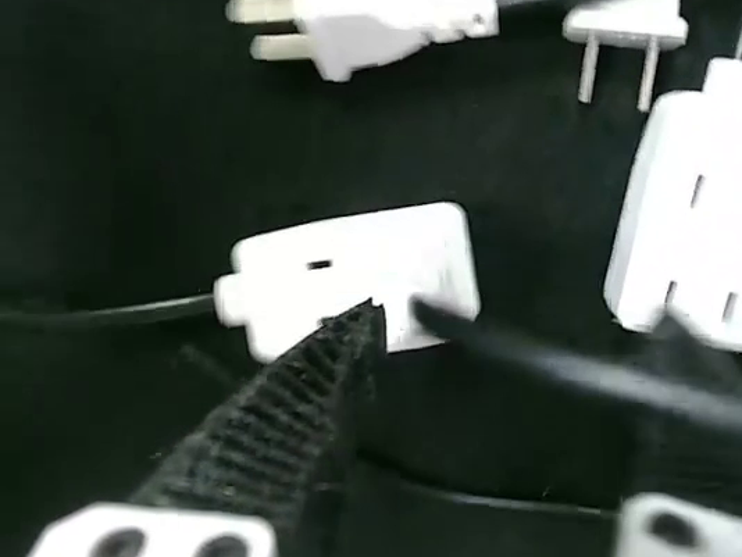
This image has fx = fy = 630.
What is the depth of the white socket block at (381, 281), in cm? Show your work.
True span ≈ 5.8 cm
Opposite edges: (215, 305), (474, 268)
Apparent span = sqrt((474 - 215)^2 + (305 - 268)^2) = 262 px
Distance from the camera = focal length * true span / apparent span = 630 * 5.8 / 262 = 13.9 cm
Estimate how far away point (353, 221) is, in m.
0.136
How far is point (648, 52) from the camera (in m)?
0.133
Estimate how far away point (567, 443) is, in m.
0.148
